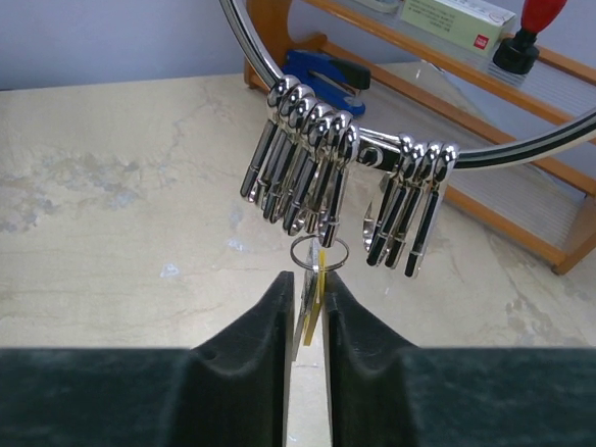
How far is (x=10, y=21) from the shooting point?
1.706ft

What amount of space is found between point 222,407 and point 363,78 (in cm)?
55.8

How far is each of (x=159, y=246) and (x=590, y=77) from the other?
496 mm

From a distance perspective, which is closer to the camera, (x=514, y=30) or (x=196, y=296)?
(x=196, y=296)

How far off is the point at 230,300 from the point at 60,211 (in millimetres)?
204

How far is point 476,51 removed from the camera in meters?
0.432

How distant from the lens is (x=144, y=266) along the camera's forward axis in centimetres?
38.6

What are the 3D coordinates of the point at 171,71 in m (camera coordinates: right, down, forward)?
(-0.196, -0.236, 0.635)

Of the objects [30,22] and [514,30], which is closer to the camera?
[514,30]

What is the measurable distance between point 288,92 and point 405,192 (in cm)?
3.9

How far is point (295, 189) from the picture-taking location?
0.363 feet

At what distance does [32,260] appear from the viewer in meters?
0.375

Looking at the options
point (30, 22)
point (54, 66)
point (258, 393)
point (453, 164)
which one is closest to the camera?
point (258, 393)

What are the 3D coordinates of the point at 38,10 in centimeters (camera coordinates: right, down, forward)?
(-32.8, -26.8, 52.0)

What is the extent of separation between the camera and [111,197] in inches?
17.23

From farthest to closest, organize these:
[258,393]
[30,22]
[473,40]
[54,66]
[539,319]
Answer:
1. [54,66]
2. [30,22]
3. [473,40]
4. [539,319]
5. [258,393]

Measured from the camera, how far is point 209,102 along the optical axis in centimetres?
57.4

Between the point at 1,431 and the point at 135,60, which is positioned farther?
the point at 135,60

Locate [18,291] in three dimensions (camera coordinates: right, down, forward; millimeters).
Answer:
(-245, 60, 354)

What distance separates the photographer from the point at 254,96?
1.965ft

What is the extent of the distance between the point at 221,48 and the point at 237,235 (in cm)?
36.3

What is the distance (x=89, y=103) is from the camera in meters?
0.539
